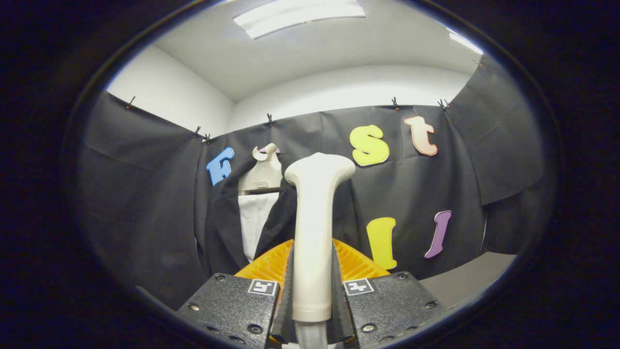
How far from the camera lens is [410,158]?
679 millimetres

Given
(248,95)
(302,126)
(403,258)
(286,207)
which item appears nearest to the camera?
(286,207)

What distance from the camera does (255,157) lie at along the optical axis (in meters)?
0.393

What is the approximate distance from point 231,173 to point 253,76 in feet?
6.340

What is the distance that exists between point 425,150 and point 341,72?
58.15 inches

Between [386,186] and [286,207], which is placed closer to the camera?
[286,207]

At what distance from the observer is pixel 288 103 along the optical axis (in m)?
1.487

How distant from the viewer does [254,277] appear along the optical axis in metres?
0.075

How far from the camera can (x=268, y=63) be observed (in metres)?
1.319

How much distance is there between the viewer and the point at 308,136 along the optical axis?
0.870m

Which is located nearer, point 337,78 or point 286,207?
point 286,207

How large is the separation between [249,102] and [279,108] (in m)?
0.640

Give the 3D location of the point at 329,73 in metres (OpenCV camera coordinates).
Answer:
(0.177, -1.420, 1.481)

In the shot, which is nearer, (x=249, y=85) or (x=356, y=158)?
(x=356, y=158)

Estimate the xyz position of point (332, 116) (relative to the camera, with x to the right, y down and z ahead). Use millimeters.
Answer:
(111, -425, 891)

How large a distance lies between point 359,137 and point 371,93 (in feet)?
2.650

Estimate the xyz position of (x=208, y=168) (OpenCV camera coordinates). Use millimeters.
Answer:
(-746, -60, 908)

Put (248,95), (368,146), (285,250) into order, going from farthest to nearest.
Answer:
(248,95), (368,146), (285,250)

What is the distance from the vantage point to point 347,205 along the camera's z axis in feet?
0.992

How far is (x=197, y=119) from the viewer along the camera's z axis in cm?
124.4

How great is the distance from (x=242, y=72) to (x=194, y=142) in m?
1.302

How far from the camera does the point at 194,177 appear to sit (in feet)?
2.741

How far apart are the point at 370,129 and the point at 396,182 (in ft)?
1.190
